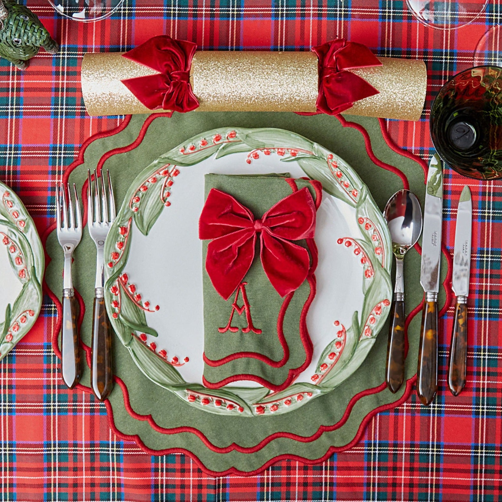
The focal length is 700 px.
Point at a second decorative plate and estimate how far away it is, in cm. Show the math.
Location: (176, 268)
Edge pixels: (106, 268), (389, 266)
Span in the image = √((389 - 106)² + (268 - 266)²) = 283 px
Physical span ≈ 27.8 cm
Depth = focal length · physical span / span in the image = 700 · 27.8 / 283 = 68.8 cm
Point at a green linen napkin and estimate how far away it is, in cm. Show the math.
Location: (258, 303)
Edge pixels: (255, 380), (256, 175)
Span in the image = √((256 - 255)² + (380 - 175)²) = 205 px
Physical span ≈ 19.6 cm
Depth = focal length · physical span / span in the image = 700 · 19.6 / 205 = 66.9 cm
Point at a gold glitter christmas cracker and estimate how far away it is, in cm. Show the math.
Location: (254, 84)
Edge pixels: (81, 79), (425, 86)
Span in the image = √((425 - 81)² + (86 - 79)²) = 344 px
Physical span ≈ 33.2 cm
Depth = focal length · physical span / span in the image = 700 · 33.2 / 344 = 67.6 cm
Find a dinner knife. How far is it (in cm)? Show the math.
Location: (430, 284)
Edge pixels: (426, 405), (436, 153)
Span in the image = √((436 - 426)² + (405 - 153)²) = 252 px
Physical span ≈ 24.8 cm
Depth = focal length · physical span / span in the image = 700 · 24.8 / 252 = 68.9 cm
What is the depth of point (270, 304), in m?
0.671
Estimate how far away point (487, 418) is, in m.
0.705
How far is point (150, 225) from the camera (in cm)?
68.8
